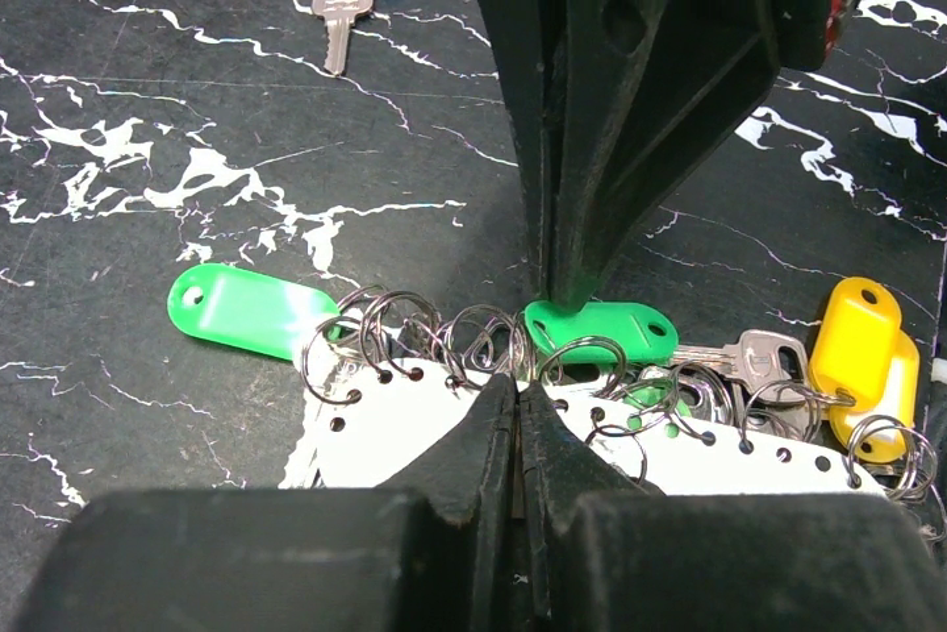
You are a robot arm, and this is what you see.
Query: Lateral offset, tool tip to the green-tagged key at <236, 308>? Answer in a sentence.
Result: The sideways correction needed to align the end effector with the green-tagged key at <236, 308> is 3.1 inches left.
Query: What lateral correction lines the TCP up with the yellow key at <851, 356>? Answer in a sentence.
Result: The arm's lateral step to align the jaws with the yellow key at <851, 356> is 3.8 inches right.
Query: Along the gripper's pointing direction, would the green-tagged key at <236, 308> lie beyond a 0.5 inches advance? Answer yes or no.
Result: Yes.
